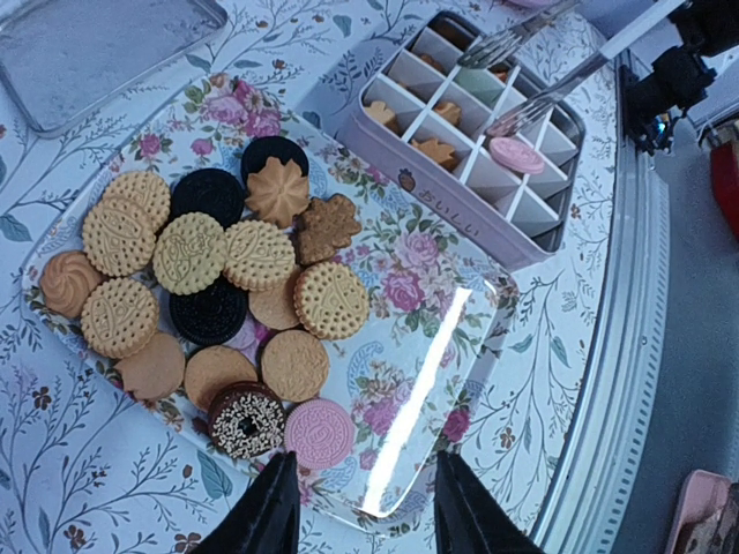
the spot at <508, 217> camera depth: 26.2 cm.
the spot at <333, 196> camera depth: 25.9 cm.
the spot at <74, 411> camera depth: 18.2 cm.
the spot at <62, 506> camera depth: 16.2 cm.
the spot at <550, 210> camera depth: 27.7 cm.
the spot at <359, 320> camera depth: 24.2 cm.
